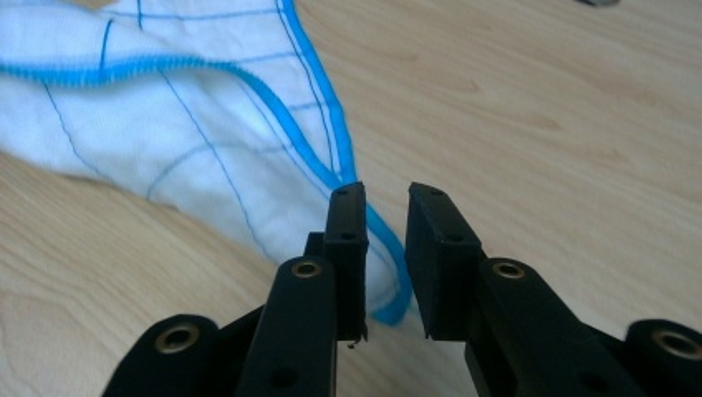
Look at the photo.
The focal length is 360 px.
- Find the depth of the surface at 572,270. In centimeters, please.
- 15.5cm.
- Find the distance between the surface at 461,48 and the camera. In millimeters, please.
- 233mm.
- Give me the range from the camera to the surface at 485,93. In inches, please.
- 8.3in.
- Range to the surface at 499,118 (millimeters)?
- 201mm.
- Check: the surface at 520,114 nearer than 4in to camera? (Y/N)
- N.
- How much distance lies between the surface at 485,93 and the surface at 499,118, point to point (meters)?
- 0.020m.
